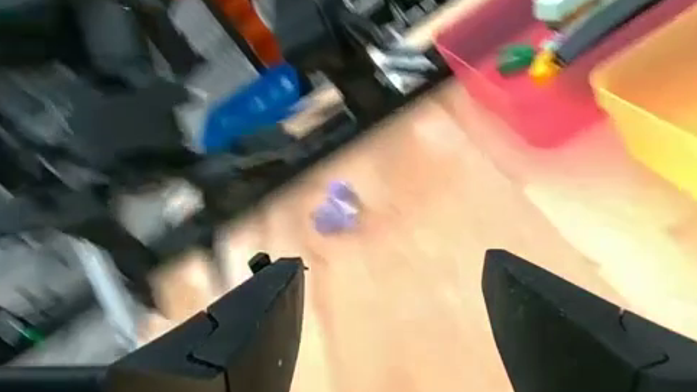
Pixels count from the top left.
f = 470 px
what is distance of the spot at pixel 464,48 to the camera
around 50.2cm
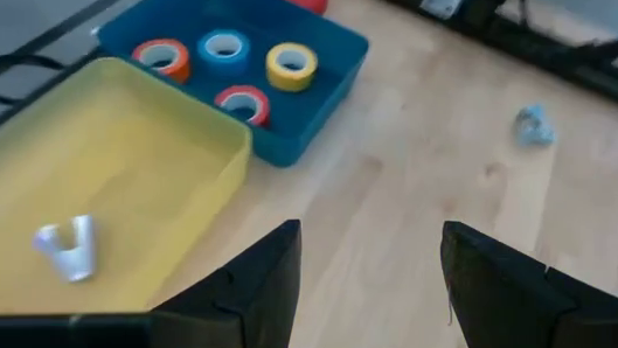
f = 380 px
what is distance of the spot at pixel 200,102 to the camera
around 37.4cm
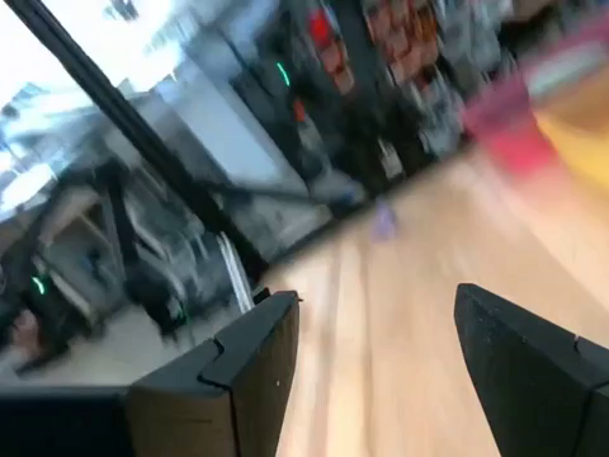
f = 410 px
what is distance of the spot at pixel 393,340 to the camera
around 38.7cm
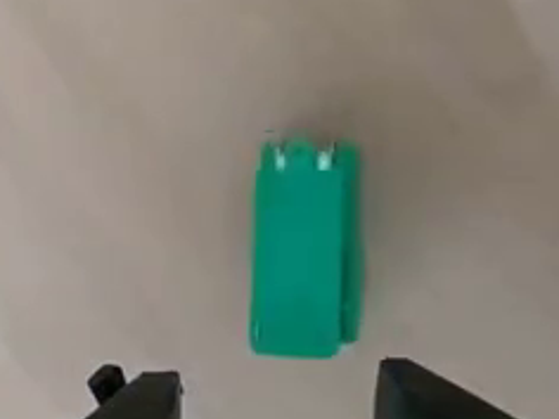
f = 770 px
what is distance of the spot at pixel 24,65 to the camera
around 15.9cm
